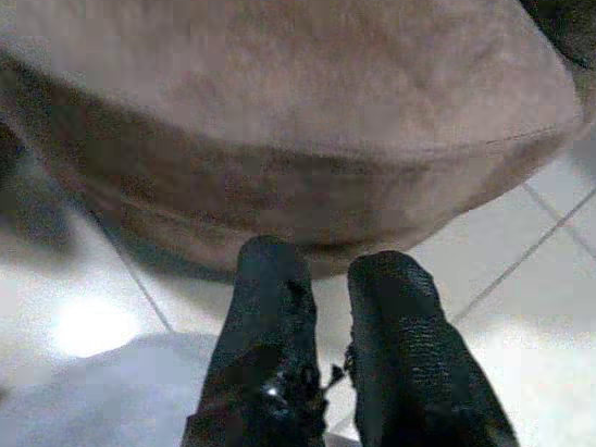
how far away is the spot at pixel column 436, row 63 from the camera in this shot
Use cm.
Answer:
Roughly 25.3 cm from the viewpoint.
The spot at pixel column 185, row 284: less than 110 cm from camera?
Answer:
Yes.
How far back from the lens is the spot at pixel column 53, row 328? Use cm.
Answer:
Looks like 50.9 cm.
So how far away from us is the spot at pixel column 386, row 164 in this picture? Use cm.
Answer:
That's 25.5 cm.
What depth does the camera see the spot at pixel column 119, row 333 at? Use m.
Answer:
Somewhere near 0.518 m.
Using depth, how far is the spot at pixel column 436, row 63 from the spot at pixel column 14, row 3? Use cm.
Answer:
Estimated: 22.1 cm.
